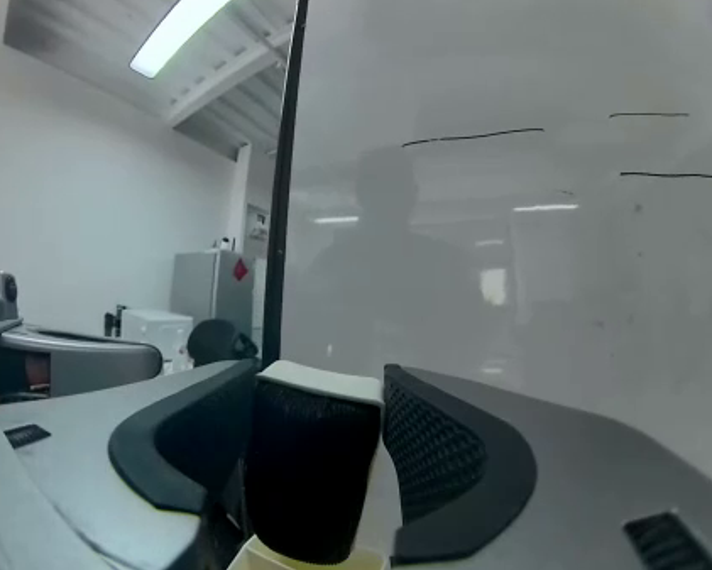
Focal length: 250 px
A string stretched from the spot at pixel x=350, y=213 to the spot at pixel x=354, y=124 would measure 0.097m.
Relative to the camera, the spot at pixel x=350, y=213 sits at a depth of 0.222m.
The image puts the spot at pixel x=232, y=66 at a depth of 1.356m.
